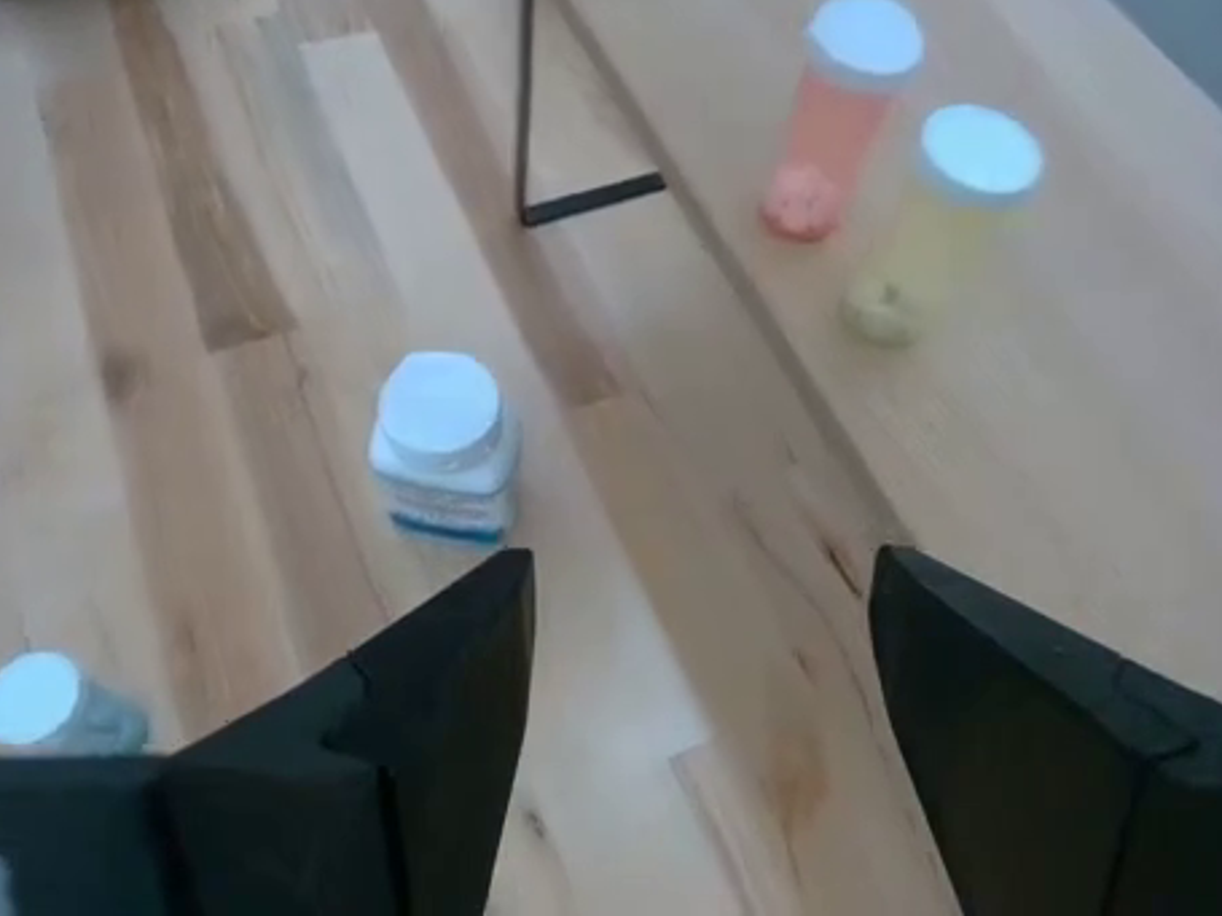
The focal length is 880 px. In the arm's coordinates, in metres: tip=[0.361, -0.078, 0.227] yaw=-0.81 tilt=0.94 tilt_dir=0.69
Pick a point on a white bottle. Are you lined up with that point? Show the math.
White bottle: at (444, 436)
Going straight down, the gripper lands at: (604, 858)
Offset right in the image ≈ -0.061 m
Offset up in the image ≈ 0.113 m
Image right, in the arm's axes = (cos(yaw), sin(yaw)) = (cos(-0.81), sin(-0.81)) = (0.689, -0.724)
Image up, in the arm's axes = (-sin(yaw), cos(yaw)) = (0.724, 0.689)
Move = offset right × image right + offset up × image up = -0.061 × (0.689, -0.724) + 0.113 × (0.724, 0.689) = (0.040, 0.122) m
Goal = tip + move = (0.361, -0.078) + (0.040, 0.122) = (0.401, 0.044) m
Length of the move = √(0.040² + 0.122²) = 0.128 m
Lined up (within 0.02 m)? 0.128 ≥ 0.02, so no
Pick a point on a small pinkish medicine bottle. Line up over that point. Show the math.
Small pinkish medicine bottle: at (863, 30)
Going straight down, the gripper lands at: (604, 858)
Offset right in the image ≈ 0.044 m
Offset up in the image ≈ 0.152 m
Image right, in the arm's axes = (cos(yaw), sin(yaw)) = (cos(-0.81), sin(-0.81)) = (0.689, -0.724)
Image up, in the arm's axes = (-sin(yaw), cos(yaw)) = (0.724, 0.689)
Move = offset right × image right + offset up × image up = 0.044 × (0.689, -0.724) + 0.152 × (0.724, 0.689) = (0.140, 0.073) m
Goal = tip + move = (0.361, -0.078) + (0.140, 0.073) = (0.501, -0.005) m
Length of the move = √(0.140² + 0.073²) = 0.158 m
Already lined up (within 0.02 m)? 0.158 ≥ 0.02, so no
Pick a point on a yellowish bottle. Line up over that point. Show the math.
Yellowish bottle: at (981, 159)
Going straight down, the gripper lands at: (604, 858)
Offset right in the image ≈ 0.067 m
Offset up in the image ≈ 0.114 m
Image right, in the arm's axes = (cos(yaw), sin(yaw)) = (cos(-0.81), sin(-0.81)) = (0.689, -0.724)
Image up, in the arm's axes = (-sin(yaw), cos(yaw)) = (0.724, 0.689)
Move = offset right × image right + offset up × image up = 0.067 × (0.689, -0.724) + 0.114 × (0.724, 0.689) = (0.129, 0.030) m
Goal = tip + move = (0.361, -0.078) + (0.129, 0.030) = (0.490, -0.048) m
Length of the move = √(0.129² + 0.030²) = 0.132 m
Already lined up (within 0.02 m)? 0.132 ≥ 0.02, so no
